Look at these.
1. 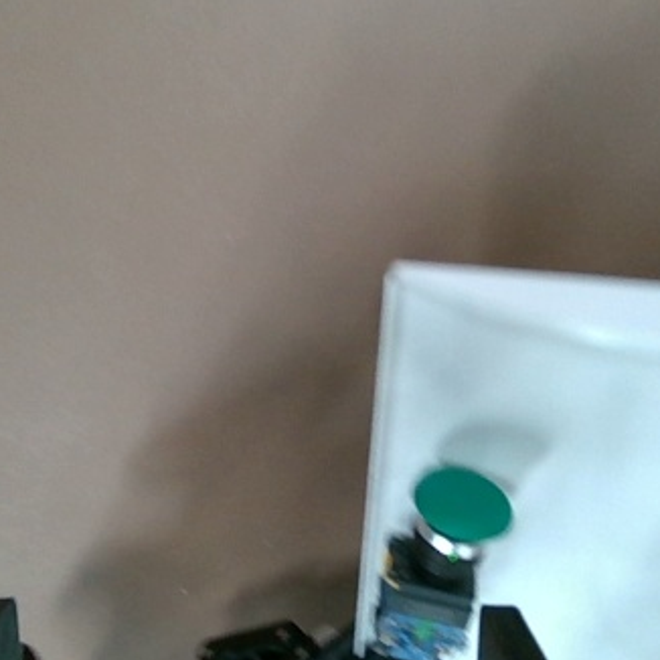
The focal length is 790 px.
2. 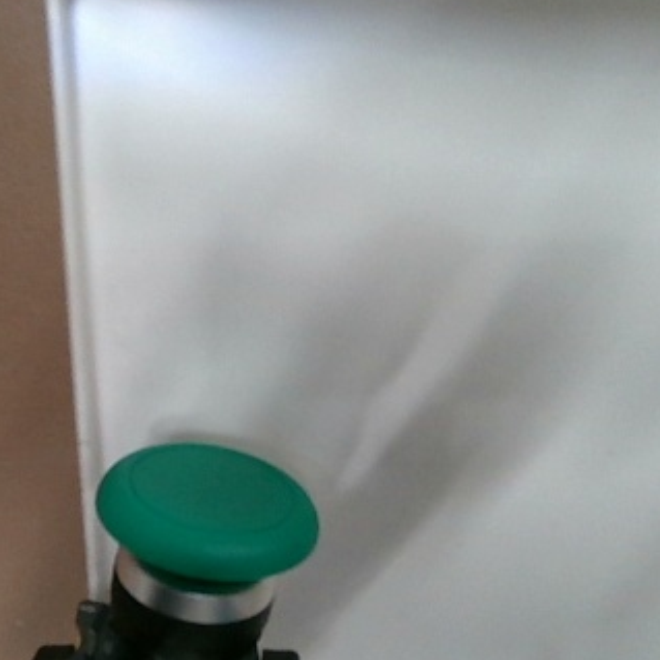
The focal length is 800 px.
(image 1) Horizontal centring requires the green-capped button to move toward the left.
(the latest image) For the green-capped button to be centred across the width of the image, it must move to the right.
